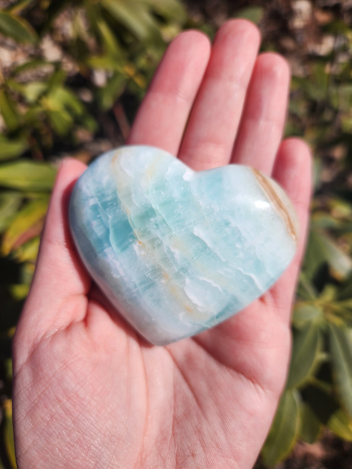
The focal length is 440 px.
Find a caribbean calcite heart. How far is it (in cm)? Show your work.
Pixel: (180, 238)
Edges: (69, 219), (291, 258)
Span in the image = √((291 − 69)² + (258 − 219)²) = 225 px
True span ≈ 7.3 cm
Distance = focal length × true span ÷ span in the image = 440 × 7.3 ÷ 225 = 14.3 cm
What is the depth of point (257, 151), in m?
0.176
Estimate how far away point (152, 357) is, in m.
0.152
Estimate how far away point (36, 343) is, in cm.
13.5
